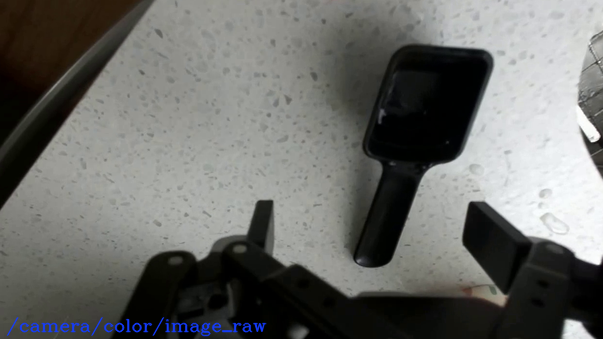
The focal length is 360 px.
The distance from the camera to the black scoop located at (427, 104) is 14.6 cm.
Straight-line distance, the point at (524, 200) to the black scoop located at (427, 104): 10.1 cm.
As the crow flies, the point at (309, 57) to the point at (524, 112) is 10.6 cm.
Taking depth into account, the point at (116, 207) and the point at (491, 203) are 21.8 cm apart.
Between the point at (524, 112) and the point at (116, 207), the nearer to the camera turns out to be the point at (524, 112).
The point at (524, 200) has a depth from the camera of 19.9 cm.
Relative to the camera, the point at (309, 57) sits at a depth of 15.9 cm.
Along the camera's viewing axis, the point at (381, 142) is 15.8 cm out.
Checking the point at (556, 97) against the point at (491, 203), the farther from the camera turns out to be the point at (491, 203).
